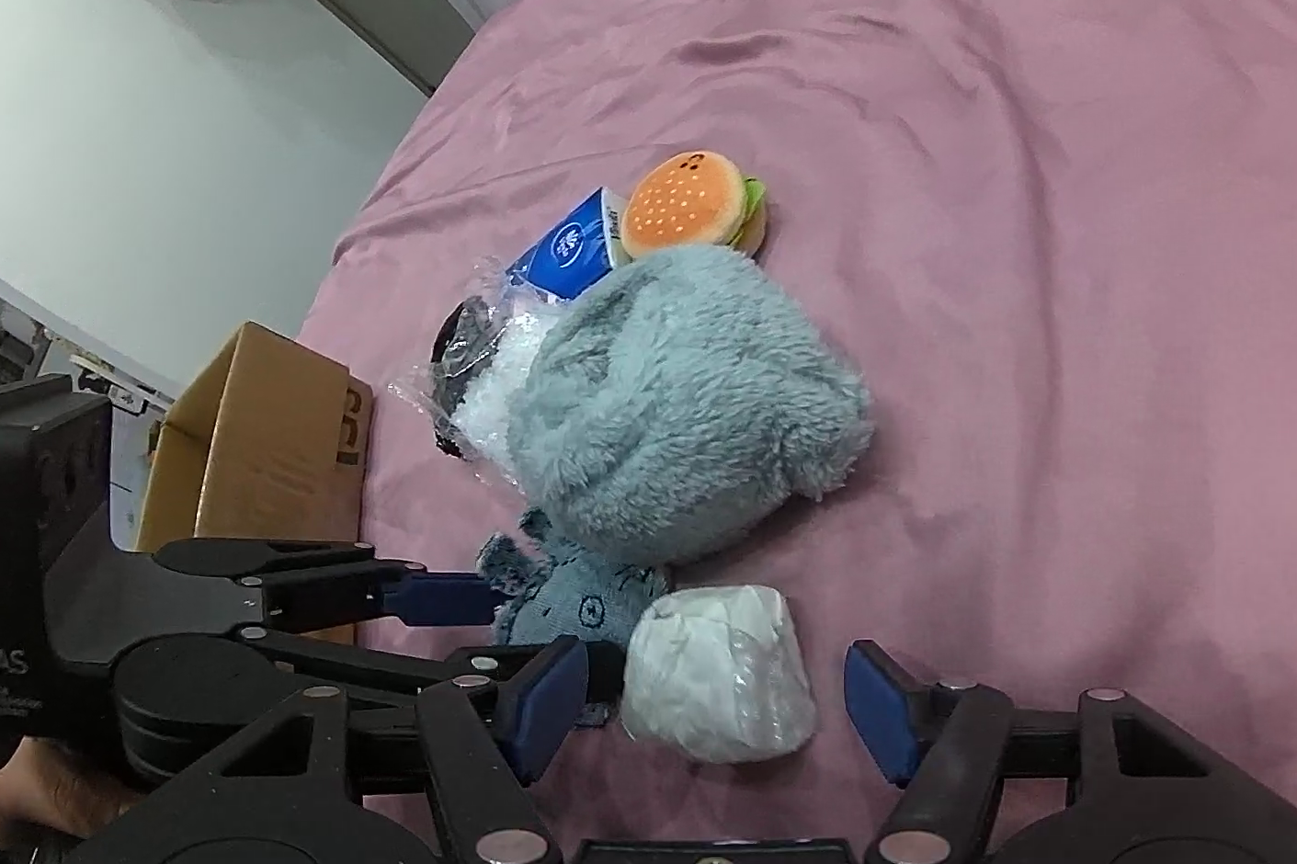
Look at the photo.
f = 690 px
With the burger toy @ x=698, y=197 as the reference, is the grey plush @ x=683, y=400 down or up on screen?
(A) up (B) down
(B) down
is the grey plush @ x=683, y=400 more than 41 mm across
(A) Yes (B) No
(A) Yes
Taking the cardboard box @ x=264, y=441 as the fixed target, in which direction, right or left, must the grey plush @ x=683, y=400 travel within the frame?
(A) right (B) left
(B) left
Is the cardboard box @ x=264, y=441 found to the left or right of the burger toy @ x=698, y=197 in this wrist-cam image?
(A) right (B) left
(B) left
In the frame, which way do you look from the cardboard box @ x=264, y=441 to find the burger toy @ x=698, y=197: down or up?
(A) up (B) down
(A) up
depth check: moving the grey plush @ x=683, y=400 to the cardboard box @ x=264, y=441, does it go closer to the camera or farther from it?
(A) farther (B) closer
(A) farther
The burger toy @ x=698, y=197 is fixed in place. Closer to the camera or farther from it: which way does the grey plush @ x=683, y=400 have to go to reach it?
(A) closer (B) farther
(B) farther
